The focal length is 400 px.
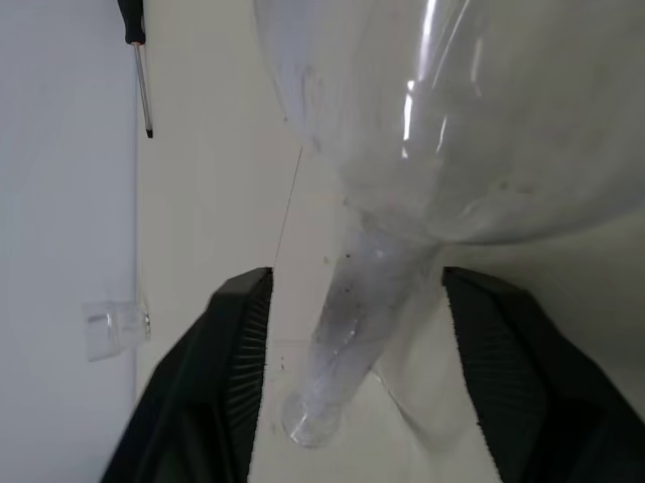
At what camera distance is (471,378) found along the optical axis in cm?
8.4

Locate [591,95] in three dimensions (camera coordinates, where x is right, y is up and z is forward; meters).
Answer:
(0.059, 0.032, 0.084)

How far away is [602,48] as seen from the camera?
0.081 m

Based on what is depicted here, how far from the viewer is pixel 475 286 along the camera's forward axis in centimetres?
8.2

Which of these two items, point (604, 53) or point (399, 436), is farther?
point (399, 436)

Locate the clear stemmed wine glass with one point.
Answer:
(403, 151)

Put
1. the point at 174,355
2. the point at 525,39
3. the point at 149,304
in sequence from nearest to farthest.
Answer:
1. the point at 174,355
2. the point at 525,39
3. the point at 149,304

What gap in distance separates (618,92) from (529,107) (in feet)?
0.055

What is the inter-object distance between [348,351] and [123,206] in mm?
521

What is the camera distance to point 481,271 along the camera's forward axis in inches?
3.61

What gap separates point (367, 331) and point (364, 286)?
15 mm

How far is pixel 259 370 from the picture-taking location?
3.06 inches

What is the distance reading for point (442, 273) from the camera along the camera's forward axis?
0.094 m

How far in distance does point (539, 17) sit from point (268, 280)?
8.5 centimetres

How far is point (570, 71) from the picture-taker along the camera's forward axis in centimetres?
8.6

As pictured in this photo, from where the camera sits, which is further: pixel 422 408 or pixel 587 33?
pixel 422 408

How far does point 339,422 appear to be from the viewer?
0.141 meters

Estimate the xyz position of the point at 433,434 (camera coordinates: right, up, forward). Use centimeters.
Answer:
(3.3, -5.5, 11.3)
